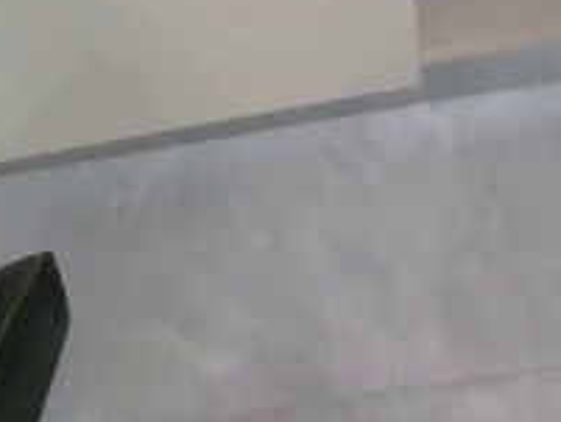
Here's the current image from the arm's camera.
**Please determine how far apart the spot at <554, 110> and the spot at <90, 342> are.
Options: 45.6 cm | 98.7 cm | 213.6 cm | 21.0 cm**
45.6 cm

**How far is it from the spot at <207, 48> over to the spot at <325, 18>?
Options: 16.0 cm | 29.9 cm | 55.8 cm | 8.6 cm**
8.6 cm

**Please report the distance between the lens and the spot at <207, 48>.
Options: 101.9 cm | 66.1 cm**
66.1 cm

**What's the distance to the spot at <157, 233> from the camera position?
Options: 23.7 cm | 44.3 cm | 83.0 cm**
83.0 cm

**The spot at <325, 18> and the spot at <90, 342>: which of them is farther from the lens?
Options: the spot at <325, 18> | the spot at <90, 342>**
the spot at <90, 342>

